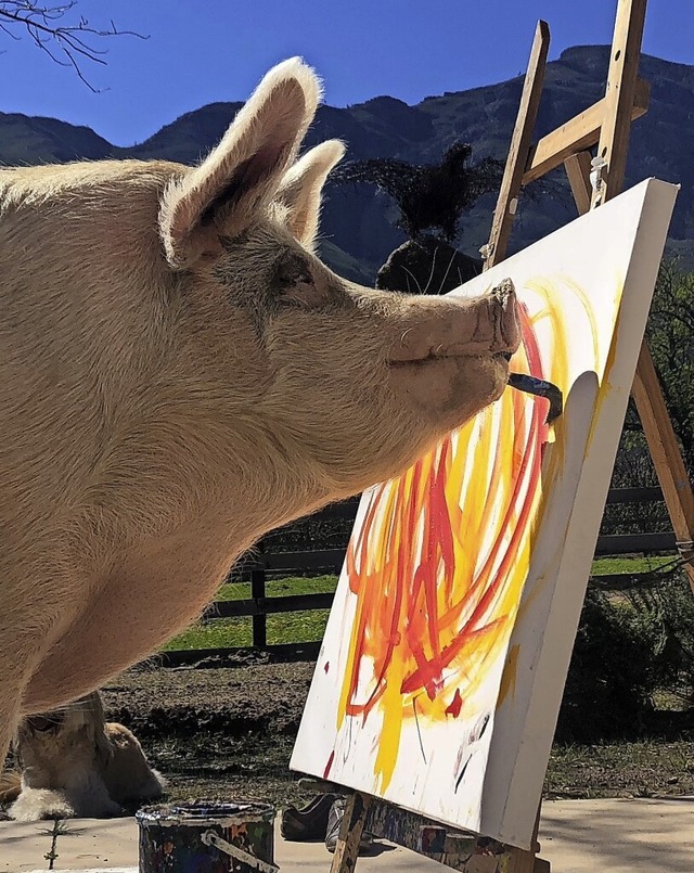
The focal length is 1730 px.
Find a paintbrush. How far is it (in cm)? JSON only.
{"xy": [540, 392], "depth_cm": 234.9}
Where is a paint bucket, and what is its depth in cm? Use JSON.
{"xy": [207, 837], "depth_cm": 236.6}
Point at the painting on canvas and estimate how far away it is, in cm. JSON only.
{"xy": [487, 549], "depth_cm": 246.7}
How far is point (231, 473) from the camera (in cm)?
201.5
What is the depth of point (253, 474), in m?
2.02
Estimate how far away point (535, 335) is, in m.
2.55
